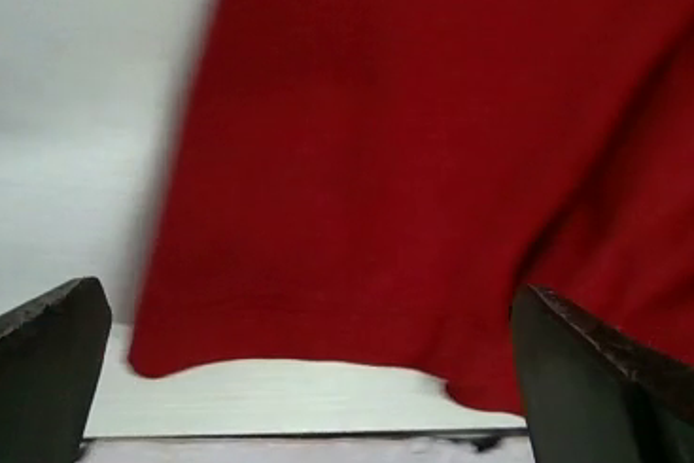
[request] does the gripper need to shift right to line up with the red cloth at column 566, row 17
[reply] yes
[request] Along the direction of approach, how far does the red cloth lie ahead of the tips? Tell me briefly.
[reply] 9.1cm or so.
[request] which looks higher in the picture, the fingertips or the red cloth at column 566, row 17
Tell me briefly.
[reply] In the picture, the red cloth at column 566, row 17 appears higher than the fingertips.
